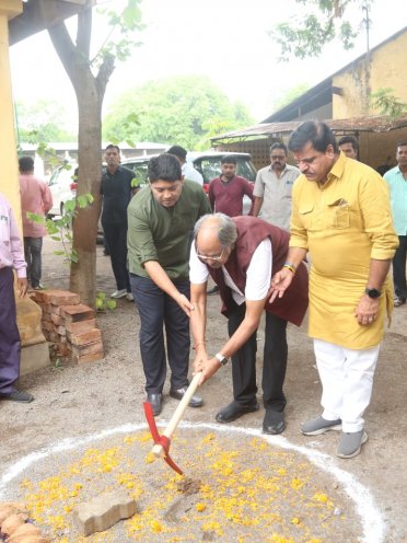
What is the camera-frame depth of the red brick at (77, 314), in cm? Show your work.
Edge pixels: (60, 315), (94, 311)
True size across the view ~ 29.9 cm
Size in pixels = sqrt((94 - 60)**2 + (315 - 311)**2) = 34 px
Focal length ~ 570 px
Depth = focal length * true size / size in pixels = 570 * 29.9 / 34 = 501.3 cm
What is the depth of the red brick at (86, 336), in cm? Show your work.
Edge pixels: (69, 342), (101, 333)
True size across the view ~ 27.9 cm
Size in pixels = sqrt((101 - 69)**2 + (342 - 333)**2) = 33 px
Depth = focal length * true size / size in pixels = 570 * 27.9 / 33 = 481.9 cm
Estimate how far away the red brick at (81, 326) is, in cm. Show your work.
Edge pixels: (66, 330), (96, 323)
True size across the view ~ 27.0 cm
Size in pixels = sqrt((96 - 66)**2 + (330 - 323)**2) = 31 px
Depth = focal length * true size / size in pixels = 570 * 27.0 / 31 = 496.5 cm
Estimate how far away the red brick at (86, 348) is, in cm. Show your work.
Edge pixels: (72, 351), (103, 345)
True size across the view ~ 26.6 cm
Size in pixels = sqrt((103 - 72)**2 + (351 - 345)**2) = 32 px
Depth = focal length * true size / size in pixels = 570 * 26.6 / 32 = 473.8 cm
